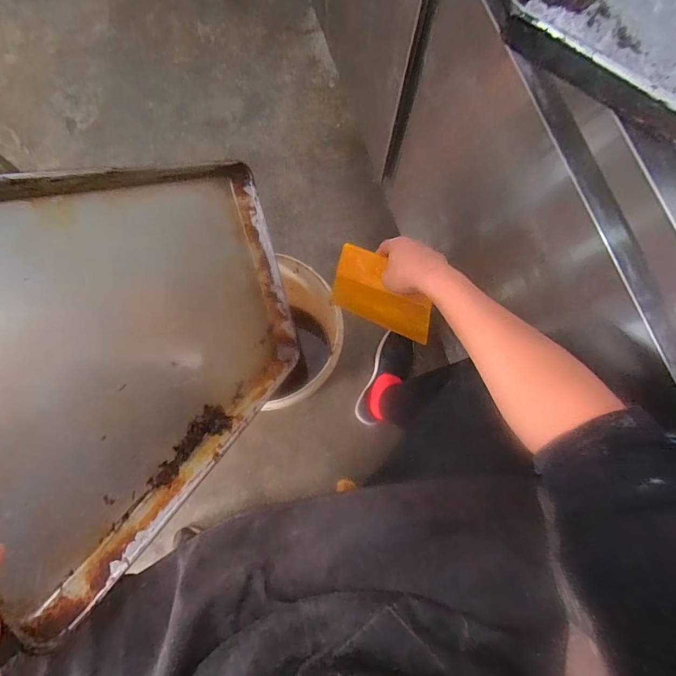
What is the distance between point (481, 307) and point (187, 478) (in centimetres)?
44.6

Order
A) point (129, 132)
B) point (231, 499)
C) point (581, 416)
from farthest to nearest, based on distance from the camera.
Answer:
point (129, 132) → point (231, 499) → point (581, 416)

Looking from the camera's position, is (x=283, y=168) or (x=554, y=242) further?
(x=283, y=168)

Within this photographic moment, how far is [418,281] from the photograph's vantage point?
1.661 feet

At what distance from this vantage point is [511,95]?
1.623ft

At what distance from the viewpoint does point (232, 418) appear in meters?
0.650

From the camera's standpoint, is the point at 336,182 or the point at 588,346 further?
the point at 336,182

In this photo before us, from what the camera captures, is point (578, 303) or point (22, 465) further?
point (578, 303)

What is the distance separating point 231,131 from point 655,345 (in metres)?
1.330

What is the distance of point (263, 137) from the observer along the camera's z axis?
129.3cm

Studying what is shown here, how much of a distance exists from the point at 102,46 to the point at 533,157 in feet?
5.105

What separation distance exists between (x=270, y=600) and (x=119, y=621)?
16.3 centimetres

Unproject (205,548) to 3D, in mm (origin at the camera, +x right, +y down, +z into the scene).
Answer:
(-155, 245, 461)

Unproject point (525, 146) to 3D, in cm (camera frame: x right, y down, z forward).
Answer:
(23.7, -24.2, 49.9)

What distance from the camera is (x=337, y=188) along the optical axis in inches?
46.91

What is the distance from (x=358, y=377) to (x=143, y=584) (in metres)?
0.719

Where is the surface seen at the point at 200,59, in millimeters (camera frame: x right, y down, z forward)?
(-477, -970, 1374)

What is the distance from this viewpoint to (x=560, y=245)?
0.491m

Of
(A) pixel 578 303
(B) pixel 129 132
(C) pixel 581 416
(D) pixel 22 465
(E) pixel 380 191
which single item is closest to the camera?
(C) pixel 581 416

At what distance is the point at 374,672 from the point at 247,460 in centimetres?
74.9

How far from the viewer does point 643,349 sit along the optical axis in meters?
0.410

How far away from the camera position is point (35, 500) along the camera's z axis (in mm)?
411

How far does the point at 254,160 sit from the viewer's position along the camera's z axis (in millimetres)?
1263
